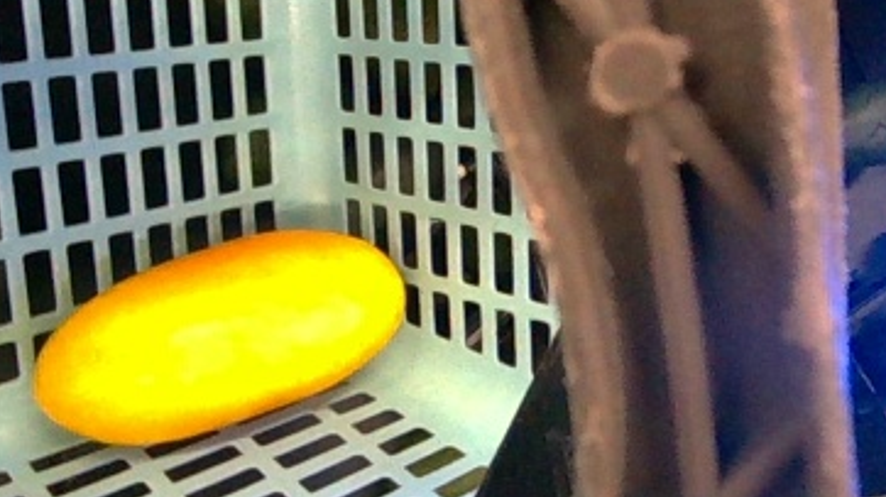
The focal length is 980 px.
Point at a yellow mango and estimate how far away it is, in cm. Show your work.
Pixel: (241, 329)
Endpoints: (36, 399), (397, 274)
Apparent size = sqrt((397 - 36)**2 + (399 - 274)**2) = 382 px
Real size ~ 11.7 cm
Distance = focal length * real size / apparent size = 980 * 11.7 / 382 = 30.0 cm
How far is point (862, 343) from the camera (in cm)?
32.0
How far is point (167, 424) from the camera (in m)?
0.295
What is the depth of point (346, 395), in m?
0.333
